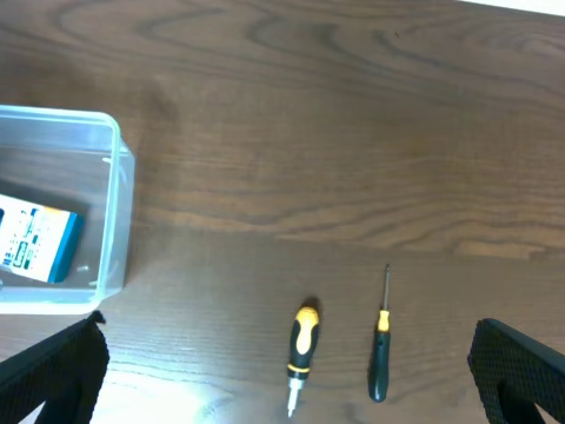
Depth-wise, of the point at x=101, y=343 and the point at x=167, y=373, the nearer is the point at x=101, y=343.
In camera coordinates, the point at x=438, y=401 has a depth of 17.5 inches.
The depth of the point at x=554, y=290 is 18.8 inches.
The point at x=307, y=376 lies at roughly 16.4 inches from the camera.
